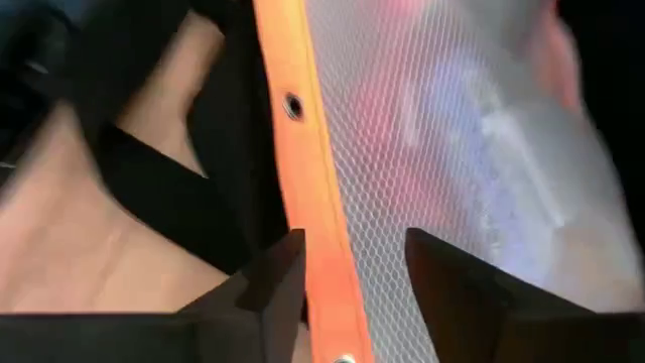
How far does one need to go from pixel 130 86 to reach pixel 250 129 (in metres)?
0.082

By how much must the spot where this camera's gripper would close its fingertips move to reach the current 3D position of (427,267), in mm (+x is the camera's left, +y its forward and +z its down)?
(-17, -22, 4)

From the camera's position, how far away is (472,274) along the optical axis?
7.1cm

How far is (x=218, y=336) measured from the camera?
0.039 metres

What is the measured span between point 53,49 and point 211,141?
0.105 metres

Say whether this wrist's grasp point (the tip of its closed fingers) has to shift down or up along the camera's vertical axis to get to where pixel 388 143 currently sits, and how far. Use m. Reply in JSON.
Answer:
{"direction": "up", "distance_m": 0.041}

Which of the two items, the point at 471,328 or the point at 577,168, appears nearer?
the point at 471,328

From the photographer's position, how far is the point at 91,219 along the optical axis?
18.4 centimetres

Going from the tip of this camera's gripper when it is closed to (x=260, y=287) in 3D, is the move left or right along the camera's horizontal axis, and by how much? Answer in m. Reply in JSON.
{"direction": "left", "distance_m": 0.024}

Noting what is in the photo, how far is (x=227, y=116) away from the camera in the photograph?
20.6 centimetres

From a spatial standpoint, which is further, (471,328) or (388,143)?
(388,143)

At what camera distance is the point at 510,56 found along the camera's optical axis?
21.2cm

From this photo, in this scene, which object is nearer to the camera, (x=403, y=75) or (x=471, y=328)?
(x=471, y=328)

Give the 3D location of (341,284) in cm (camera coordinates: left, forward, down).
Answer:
(-0.6, 13.3, 4.1)

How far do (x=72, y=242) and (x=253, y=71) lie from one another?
144 millimetres

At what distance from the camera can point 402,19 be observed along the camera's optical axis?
0.648ft

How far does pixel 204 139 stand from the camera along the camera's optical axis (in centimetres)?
20.6

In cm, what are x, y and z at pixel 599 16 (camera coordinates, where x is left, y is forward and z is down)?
(-18.4, 21.7, -11.3)

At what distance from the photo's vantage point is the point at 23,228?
17.6 centimetres

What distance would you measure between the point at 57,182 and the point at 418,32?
23.0 cm

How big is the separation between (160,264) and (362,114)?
0.471 ft

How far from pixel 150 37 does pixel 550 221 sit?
28.0cm

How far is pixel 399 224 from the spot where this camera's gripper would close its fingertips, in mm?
70

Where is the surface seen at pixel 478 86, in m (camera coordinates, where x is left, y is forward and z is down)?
(-0.095, 0.201, -0.061)

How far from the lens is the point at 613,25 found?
21.3 centimetres
